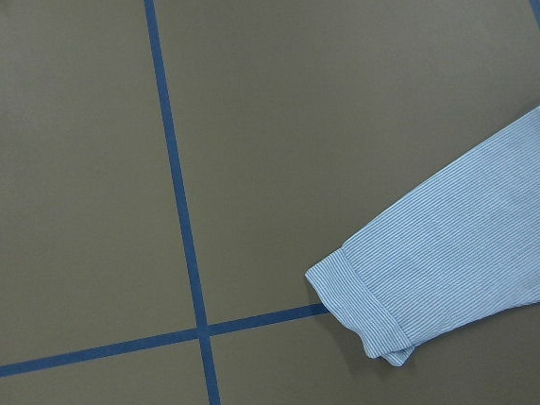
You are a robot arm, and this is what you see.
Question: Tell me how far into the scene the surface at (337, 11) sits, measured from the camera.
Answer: roughly 0.466 m

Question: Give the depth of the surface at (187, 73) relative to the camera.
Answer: roughly 0.455 m

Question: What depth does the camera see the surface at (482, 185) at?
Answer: roughly 0.430 m

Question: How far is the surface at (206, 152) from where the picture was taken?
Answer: roughly 0.441 m

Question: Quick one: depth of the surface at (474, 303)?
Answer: roughly 0.408 m

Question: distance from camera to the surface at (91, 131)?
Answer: roughly 0.445 m

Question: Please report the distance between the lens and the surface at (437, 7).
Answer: roughly 0.466 m

